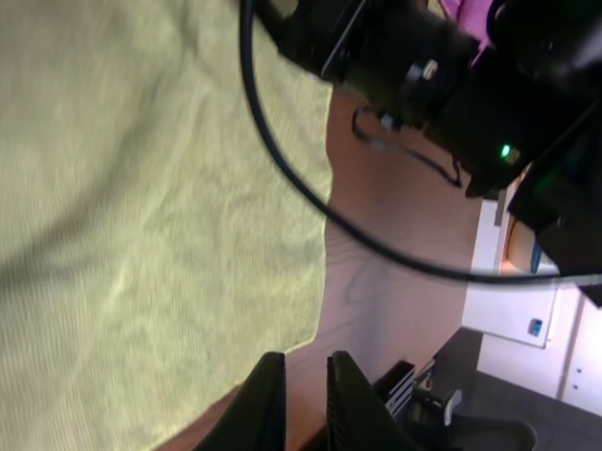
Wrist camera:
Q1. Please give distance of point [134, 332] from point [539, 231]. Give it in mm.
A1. 231 mm

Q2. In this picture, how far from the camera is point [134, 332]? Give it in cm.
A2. 24.7 cm

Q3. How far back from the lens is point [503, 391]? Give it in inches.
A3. 124.3 in

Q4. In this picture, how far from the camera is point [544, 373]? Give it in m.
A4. 3.076 m

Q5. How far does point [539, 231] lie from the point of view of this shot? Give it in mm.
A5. 193 mm

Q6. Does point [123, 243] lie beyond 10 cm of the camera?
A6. yes

